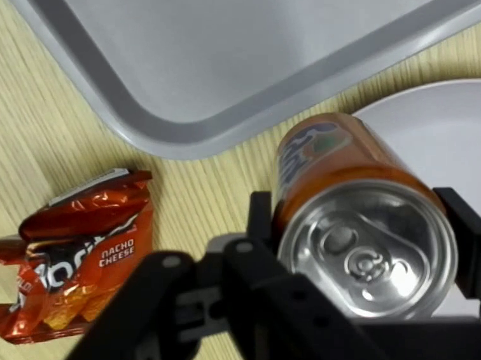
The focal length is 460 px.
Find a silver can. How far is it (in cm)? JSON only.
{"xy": [368, 237], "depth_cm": 14.0}
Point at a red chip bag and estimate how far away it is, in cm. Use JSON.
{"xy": [80, 246], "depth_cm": 27.4}
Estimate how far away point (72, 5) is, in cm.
27.1
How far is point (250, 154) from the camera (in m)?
0.319
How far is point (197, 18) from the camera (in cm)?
27.6
